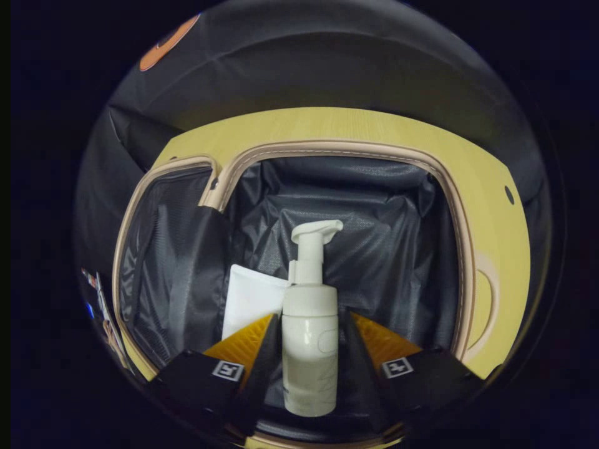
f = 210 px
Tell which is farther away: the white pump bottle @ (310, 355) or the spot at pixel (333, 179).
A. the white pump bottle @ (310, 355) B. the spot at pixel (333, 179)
B. the spot at pixel (333, 179)
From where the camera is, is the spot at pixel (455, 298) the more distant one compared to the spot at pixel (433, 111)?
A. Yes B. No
B. No
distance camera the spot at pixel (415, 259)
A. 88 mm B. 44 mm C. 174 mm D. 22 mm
C. 174 mm
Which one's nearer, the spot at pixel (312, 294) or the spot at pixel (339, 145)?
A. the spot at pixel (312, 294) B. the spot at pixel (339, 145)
A. the spot at pixel (312, 294)
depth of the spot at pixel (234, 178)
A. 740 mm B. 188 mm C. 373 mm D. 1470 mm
B. 188 mm
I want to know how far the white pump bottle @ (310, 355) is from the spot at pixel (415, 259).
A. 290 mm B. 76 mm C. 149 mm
C. 149 mm
